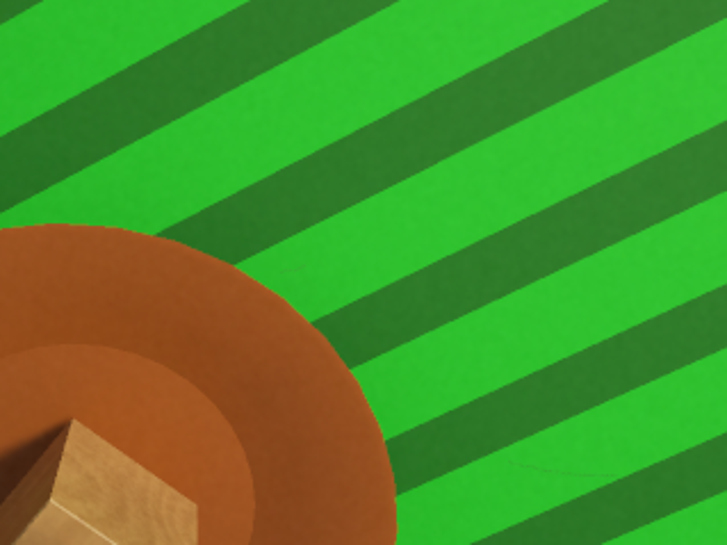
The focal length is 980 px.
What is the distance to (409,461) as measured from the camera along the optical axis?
32.9cm

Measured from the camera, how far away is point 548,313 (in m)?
0.321

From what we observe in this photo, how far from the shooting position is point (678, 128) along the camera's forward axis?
1.014 ft

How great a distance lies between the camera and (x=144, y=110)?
0.922ft

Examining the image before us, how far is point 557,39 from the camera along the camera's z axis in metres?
0.295

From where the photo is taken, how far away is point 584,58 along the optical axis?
29.8cm

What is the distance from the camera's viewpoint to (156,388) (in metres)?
0.303

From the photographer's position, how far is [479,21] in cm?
29.0
